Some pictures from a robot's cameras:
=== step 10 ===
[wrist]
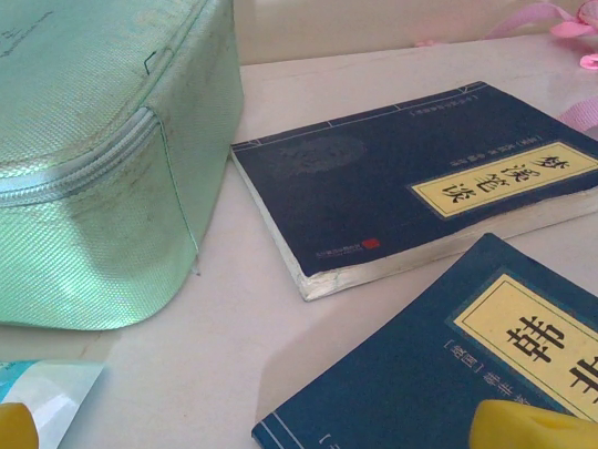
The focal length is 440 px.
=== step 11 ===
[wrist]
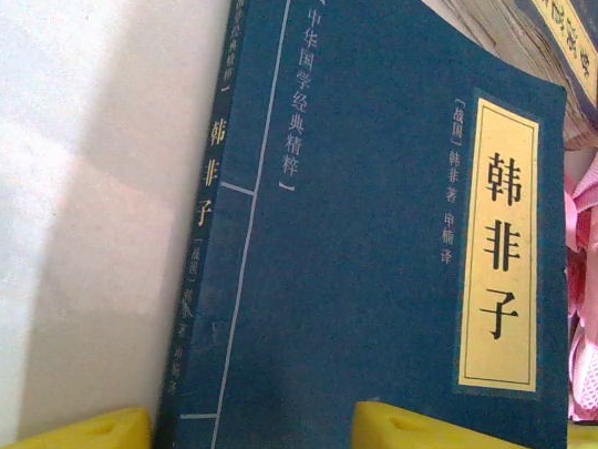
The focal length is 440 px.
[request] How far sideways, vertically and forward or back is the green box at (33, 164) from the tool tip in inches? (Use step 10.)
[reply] 2.8 inches left, 1.6 inches up, 2.8 inches forward.
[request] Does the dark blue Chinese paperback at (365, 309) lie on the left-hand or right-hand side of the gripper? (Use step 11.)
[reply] Right.
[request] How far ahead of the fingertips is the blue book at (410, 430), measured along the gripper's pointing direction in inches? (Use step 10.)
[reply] 1.6 inches.
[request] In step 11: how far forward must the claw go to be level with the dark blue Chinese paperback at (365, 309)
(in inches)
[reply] 0.9 inches.
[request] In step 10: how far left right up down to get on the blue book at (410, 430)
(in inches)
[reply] 2.2 inches right, 1.7 inches down.
